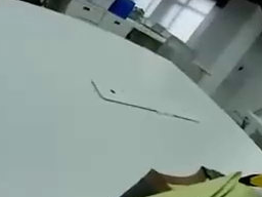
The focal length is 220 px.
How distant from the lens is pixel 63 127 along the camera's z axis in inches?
9.02

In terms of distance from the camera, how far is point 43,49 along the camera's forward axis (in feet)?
1.285

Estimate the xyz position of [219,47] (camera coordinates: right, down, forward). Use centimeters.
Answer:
(176.8, -111.9, 413.4)

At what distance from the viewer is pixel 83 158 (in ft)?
0.671

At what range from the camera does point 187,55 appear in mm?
2634

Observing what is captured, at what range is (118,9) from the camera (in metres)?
2.458

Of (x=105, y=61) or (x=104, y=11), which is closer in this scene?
(x=105, y=61)

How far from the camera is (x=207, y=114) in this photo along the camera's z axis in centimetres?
66.2

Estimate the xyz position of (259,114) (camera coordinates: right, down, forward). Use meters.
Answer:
(2.047, 0.162, 3.039)

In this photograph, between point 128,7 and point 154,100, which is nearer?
point 154,100

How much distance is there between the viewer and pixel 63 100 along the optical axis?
0.279 meters

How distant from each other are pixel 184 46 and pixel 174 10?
4.090 m

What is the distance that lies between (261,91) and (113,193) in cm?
518.6

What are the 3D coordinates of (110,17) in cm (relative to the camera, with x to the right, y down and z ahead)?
(-24.1, -90.4, 229.1)

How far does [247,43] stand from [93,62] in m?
4.726

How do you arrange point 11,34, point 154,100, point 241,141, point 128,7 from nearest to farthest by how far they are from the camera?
point 11,34, point 154,100, point 241,141, point 128,7

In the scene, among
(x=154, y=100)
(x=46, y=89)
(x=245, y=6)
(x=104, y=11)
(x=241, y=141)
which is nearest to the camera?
(x=46, y=89)

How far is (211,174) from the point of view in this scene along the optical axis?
30.3cm

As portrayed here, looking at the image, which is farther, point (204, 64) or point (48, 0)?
point (204, 64)

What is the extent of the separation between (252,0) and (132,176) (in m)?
5.266

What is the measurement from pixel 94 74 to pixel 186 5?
6.347 metres

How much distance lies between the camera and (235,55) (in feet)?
13.987
